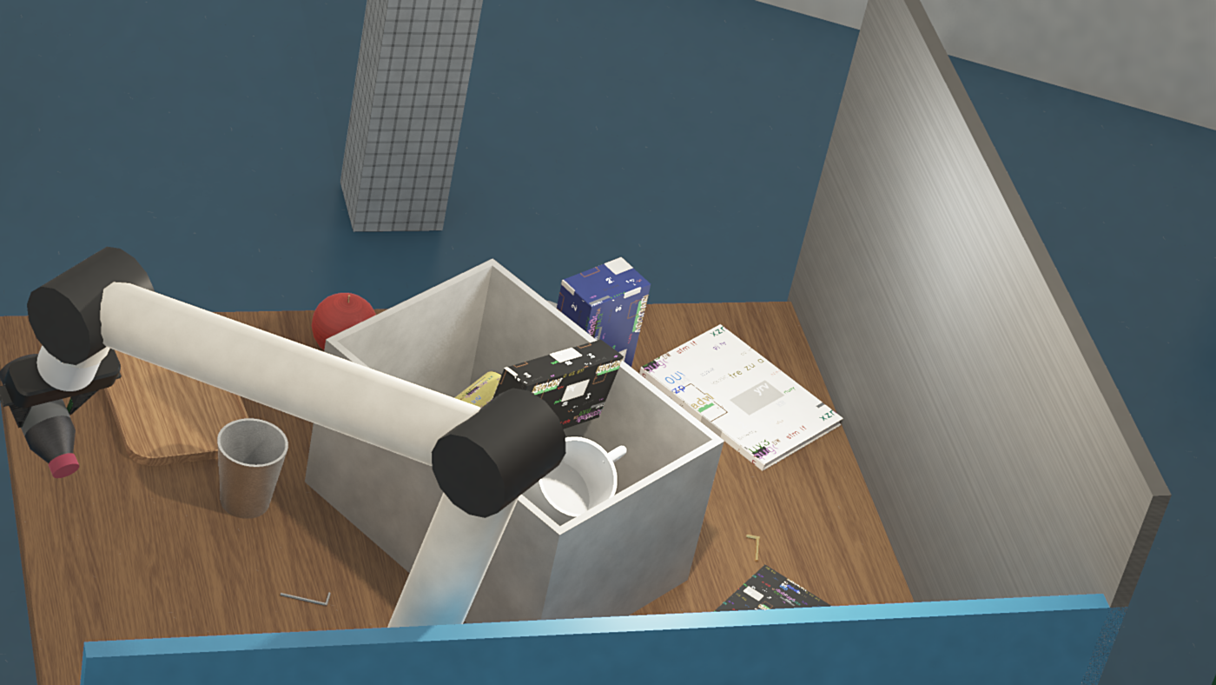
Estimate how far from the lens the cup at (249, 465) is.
3.58 m
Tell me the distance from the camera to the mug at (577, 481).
3.55 m
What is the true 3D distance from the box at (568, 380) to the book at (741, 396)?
0.45 m
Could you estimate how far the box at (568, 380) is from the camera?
3.54 m
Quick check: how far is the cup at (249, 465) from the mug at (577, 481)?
0.37 m
